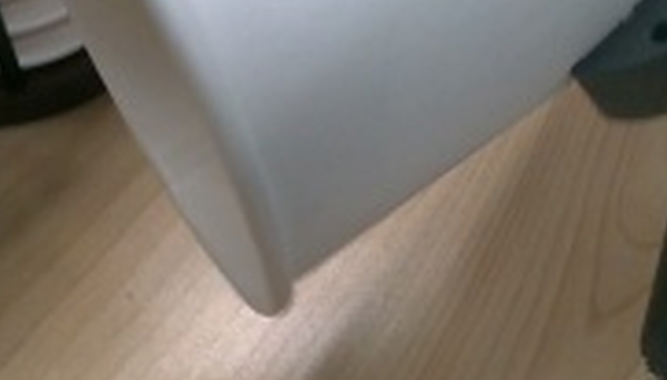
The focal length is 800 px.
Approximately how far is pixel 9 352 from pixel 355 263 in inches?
3.78

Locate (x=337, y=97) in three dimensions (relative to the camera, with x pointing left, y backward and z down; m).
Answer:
(0.000, -0.092, -0.010)

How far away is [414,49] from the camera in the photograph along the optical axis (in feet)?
0.311

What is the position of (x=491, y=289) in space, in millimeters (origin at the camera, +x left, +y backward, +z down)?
(-41, -223, 27)

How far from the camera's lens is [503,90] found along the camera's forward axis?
10.9cm

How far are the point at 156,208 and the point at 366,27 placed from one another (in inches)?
6.07

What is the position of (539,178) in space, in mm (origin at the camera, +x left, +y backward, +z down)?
(-60, -249, -3)

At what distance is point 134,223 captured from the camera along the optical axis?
227 millimetres

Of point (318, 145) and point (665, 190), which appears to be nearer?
point (318, 145)

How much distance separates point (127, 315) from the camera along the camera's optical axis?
20.8 centimetres

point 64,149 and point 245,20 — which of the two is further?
point 64,149

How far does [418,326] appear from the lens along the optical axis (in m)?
0.213

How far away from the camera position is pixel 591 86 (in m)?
0.120

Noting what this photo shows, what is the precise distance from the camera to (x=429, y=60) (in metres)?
0.097

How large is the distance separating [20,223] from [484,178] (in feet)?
0.454

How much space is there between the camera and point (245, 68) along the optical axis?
3.27 inches

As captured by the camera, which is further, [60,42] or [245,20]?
[60,42]

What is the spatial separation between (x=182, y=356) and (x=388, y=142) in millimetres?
120

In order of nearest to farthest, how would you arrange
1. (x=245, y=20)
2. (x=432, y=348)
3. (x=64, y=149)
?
(x=245, y=20) → (x=432, y=348) → (x=64, y=149)

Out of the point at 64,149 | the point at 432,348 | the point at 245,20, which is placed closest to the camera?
the point at 245,20

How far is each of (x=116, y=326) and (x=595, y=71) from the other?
13.8 cm

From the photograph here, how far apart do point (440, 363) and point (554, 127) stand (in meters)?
0.095

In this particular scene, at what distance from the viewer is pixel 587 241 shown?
0.772ft
